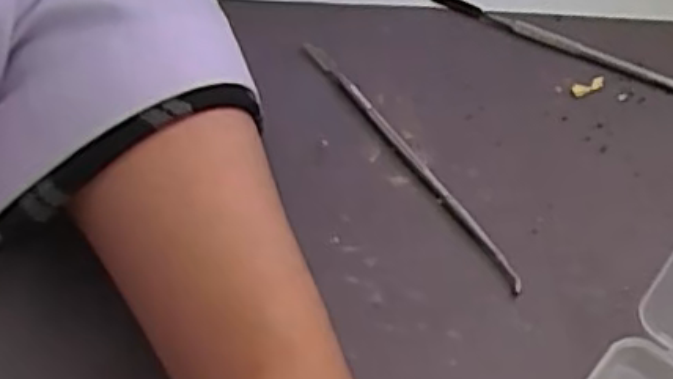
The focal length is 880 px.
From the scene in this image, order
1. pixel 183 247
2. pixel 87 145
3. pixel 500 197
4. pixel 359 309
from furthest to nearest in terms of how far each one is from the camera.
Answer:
pixel 500 197, pixel 359 309, pixel 87 145, pixel 183 247

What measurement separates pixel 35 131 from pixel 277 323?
10.1 centimetres

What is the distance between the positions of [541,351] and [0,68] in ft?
0.623

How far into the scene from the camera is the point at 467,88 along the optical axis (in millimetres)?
365

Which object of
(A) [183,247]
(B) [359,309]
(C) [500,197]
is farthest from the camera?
(C) [500,197]

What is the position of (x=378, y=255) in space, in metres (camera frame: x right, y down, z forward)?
(0.015, 0.023, 0.308)

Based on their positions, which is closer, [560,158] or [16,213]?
[16,213]

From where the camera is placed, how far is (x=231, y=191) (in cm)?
25.1

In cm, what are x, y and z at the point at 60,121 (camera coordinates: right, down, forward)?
(-8.1, -2.0, 26.9)

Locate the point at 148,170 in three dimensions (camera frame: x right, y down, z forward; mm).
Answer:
(-53, -5, 258)

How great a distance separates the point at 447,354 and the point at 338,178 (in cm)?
8.5

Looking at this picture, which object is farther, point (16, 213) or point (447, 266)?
point (447, 266)

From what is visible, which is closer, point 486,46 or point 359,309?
point 359,309

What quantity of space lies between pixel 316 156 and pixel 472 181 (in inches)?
2.40

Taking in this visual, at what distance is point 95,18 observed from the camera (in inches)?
10.93

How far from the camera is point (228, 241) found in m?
0.240

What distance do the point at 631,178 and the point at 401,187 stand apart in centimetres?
9.1

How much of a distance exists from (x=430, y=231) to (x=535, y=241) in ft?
0.125

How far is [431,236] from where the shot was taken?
313 millimetres

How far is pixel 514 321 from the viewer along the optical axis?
0.291 meters

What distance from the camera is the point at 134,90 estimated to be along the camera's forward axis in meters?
0.264

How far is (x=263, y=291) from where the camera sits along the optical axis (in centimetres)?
23.2

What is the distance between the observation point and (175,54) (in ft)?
0.898
